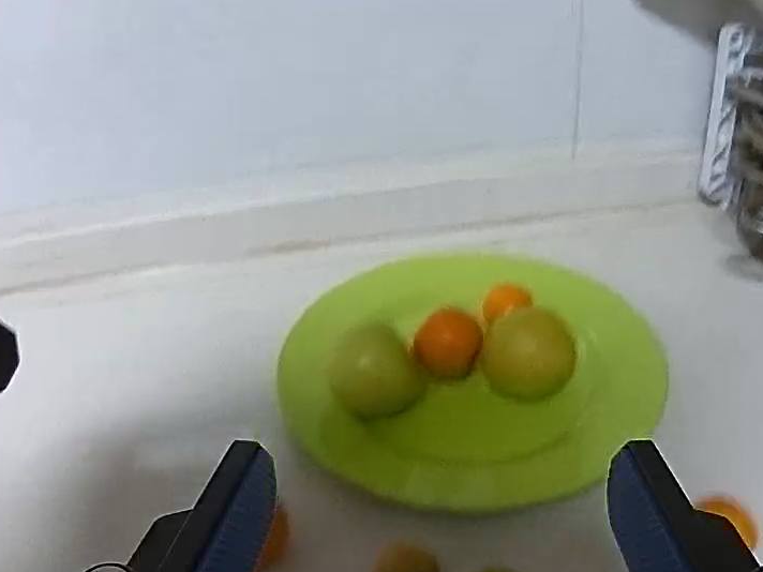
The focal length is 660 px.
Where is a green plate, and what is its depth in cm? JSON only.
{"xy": [470, 447], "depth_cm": 32.8}
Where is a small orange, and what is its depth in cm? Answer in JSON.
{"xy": [446, 346], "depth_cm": 35.2}
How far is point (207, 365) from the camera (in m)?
0.39
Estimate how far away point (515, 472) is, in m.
0.30
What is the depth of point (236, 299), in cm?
45.8
